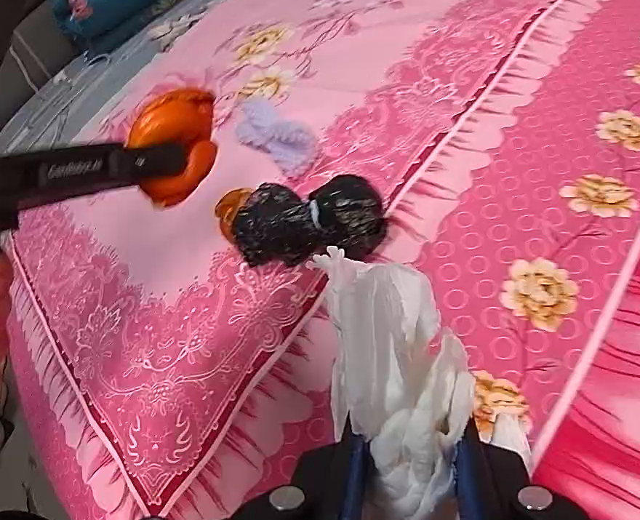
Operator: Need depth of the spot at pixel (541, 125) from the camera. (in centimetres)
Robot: The range from the camera to the spot at pixel (541, 125) is 33.1 cm.
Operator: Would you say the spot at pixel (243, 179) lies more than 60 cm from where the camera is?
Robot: No.
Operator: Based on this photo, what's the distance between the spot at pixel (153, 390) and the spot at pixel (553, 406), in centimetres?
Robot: A straight line from the spot at pixel (153, 390) to the spot at pixel (553, 406) would be 29.4 cm long.
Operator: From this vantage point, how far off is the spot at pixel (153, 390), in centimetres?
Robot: The camera sees the spot at pixel (153, 390) at a depth of 33.8 cm.
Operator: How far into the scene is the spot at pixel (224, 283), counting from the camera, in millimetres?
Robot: Looking through the camera, the spot at pixel (224, 283) is about 374 mm away.
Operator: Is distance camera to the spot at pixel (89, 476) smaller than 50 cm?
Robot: Yes.
